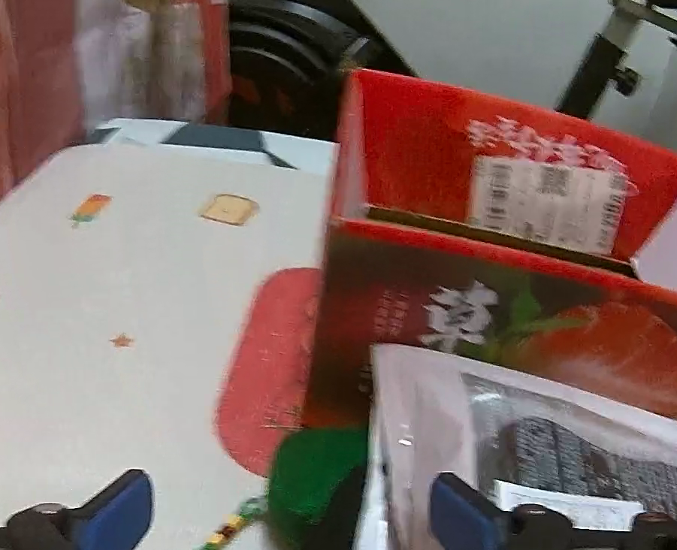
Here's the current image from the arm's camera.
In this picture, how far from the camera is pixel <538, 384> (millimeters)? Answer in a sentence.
Pixel <538, 384> appears at a camera distance of 237 millimeters.

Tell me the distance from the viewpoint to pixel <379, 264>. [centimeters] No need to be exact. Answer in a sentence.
The range from the camera to pixel <379, 264> is 22 centimeters.

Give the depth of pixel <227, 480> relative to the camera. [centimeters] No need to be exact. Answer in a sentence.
Along the camera's viewing axis, pixel <227, 480> is 26 centimeters out.

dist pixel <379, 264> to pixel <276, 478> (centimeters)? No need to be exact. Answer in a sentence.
The distance of pixel <379, 264> from pixel <276, 478> is about 10 centimeters.

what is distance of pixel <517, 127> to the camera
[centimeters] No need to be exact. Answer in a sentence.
The depth of pixel <517, 127> is 40 centimeters.

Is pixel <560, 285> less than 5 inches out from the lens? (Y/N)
N

